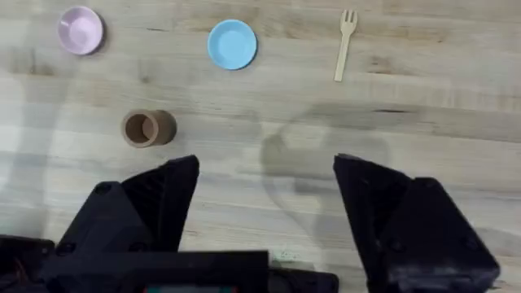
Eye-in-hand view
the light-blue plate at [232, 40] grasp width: 7.9 centimetres.
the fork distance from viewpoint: 47.0 centimetres.
